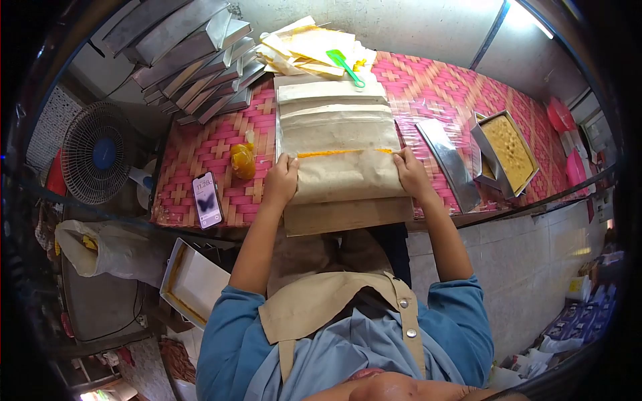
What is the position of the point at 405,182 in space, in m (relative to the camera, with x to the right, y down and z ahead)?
(0.185, -0.033, 0.399)

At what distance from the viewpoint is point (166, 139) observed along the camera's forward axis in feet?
1.805

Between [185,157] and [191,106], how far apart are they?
0.161 metres

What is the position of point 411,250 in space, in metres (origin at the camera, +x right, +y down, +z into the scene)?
(0.552, 0.306, 1.087)

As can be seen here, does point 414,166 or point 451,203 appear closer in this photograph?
point 414,166

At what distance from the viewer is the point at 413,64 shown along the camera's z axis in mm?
574

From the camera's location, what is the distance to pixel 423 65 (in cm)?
57.3

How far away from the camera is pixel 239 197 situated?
485 mm

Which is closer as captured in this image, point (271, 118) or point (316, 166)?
point (316, 166)

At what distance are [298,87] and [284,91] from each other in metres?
0.042

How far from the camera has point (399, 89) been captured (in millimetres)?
542

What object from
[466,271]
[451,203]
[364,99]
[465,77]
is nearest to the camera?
[466,271]

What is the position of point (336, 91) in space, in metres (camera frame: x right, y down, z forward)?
(0.054, -0.296, 0.508)

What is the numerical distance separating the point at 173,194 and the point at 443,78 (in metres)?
0.995

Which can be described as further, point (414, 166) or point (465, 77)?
point (465, 77)

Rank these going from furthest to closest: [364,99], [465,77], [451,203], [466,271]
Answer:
[465,77] > [364,99] > [451,203] > [466,271]

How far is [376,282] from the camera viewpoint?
0.295m

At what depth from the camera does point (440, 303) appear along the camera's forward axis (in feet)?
0.995

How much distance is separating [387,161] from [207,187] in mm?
446

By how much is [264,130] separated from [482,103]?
0.794 m

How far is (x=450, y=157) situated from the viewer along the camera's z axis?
1.570ft

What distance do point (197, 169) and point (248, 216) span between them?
0.723 ft

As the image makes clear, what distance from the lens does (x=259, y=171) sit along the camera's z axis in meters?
0.496
